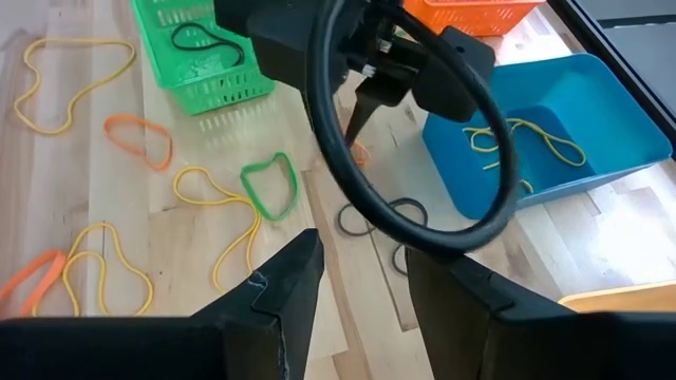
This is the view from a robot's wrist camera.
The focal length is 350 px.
Does forward motion of 6 inches put the gripper's fingertips on the near side of the point level with the blue basket near (x=562, y=93)?
Yes

camera fixed. does the blue basket near (x=562, y=93) move left or right to get centred horizontally?
Left

Answer down or up: on screen, which way is the orange basket near (x=484, y=17) from the blue basket near (x=562, y=93)?
Up

Is the orange basket near (x=484, y=17) on the right-hand or left-hand side of the green basket near (x=207, y=84) in this picture?
Right

Which vertical direction in the frame gets the green basket near (x=207, y=84) over to the orange basket near (x=484, y=17)?
Up

